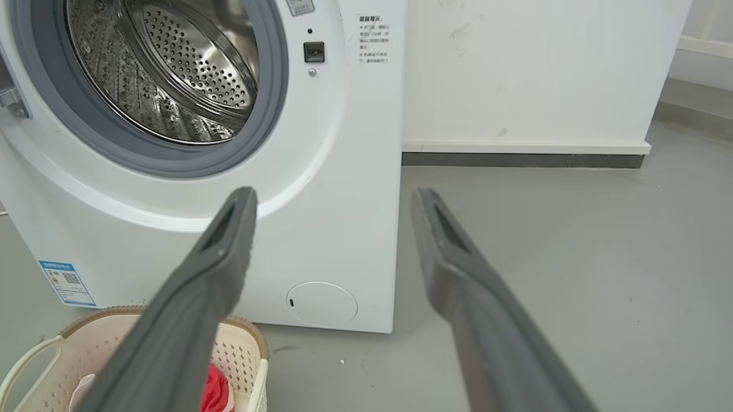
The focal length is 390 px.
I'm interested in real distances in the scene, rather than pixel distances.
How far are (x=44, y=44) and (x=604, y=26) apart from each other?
1102mm

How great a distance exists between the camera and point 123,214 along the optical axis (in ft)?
1.814

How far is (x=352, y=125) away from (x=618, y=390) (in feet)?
1.875

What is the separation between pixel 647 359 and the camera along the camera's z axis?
68.0 cm

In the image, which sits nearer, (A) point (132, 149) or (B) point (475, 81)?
(A) point (132, 149)

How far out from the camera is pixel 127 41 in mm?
770

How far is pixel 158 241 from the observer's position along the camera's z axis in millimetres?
575

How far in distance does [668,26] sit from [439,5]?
0.533 metres

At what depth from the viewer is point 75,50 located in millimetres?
490

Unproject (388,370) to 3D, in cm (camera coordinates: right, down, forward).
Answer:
(3.2, 26.4, 65.8)

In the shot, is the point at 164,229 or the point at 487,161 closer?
the point at 164,229

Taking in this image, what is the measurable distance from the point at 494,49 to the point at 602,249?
1.695ft

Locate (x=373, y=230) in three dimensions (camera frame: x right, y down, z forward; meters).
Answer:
(0.008, 0.032, 0.541)

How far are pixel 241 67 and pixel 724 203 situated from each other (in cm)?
119.0

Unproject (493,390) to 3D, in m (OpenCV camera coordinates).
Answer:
(0.020, 0.030, 0.068)

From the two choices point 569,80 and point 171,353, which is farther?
point 569,80

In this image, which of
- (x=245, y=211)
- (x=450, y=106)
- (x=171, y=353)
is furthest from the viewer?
(x=450, y=106)

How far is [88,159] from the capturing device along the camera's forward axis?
20.34 inches

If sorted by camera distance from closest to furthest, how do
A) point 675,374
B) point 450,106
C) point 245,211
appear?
point 245,211 < point 675,374 < point 450,106

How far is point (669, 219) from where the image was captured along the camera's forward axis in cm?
96.3

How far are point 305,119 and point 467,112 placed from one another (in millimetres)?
701

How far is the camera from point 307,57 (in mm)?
421

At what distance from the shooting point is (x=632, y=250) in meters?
0.881
